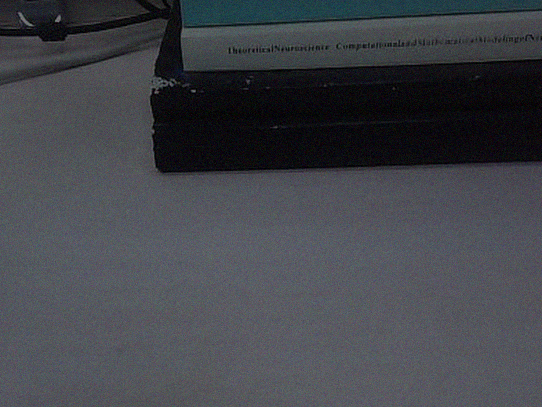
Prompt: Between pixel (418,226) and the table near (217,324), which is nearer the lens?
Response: the table near (217,324)

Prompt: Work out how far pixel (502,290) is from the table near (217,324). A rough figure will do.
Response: ~133 mm

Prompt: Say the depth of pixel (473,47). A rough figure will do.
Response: ~382 mm

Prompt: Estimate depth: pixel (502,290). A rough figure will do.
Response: ~299 mm

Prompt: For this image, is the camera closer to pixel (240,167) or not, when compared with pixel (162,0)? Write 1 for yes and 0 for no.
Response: 1

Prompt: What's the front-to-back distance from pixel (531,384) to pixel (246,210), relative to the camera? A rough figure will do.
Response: ~99 mm

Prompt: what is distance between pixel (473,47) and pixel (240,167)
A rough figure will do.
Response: ~152 mm

